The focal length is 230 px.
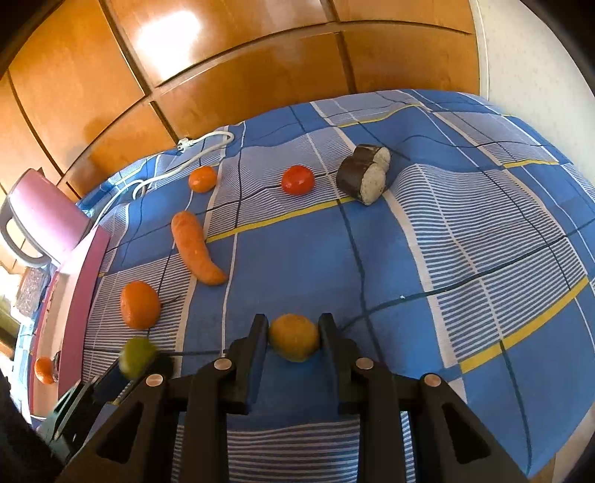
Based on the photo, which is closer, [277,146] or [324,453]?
[324,453]

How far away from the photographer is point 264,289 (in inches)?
6.08

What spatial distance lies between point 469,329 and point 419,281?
0.141 ft

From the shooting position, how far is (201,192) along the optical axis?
0.265 m

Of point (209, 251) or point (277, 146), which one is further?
point (277, 146)

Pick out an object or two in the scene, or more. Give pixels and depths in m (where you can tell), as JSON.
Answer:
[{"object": "white power cable", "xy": [214, 147]}, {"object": "wooden wardrobe", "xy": [242, 56]}, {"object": "yellow-orange fruit", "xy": [295, 336], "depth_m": 0.104}]

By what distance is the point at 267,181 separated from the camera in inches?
9.06

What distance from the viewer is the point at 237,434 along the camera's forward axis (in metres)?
0.095

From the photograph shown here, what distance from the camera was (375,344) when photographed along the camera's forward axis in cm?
10.8

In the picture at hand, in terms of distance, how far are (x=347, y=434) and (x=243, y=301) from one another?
10.7cm

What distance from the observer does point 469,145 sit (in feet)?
0.623

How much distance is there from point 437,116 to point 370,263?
0.291 meters

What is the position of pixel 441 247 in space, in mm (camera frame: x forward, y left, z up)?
(128, -98, 8)

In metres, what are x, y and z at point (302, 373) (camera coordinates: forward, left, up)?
(0.111, -0.005, -0.060)

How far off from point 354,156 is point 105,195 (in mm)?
605

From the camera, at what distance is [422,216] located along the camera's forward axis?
0.451 ft

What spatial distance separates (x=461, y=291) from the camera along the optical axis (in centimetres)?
10.7

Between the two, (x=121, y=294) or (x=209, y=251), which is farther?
(x=209, y=251)
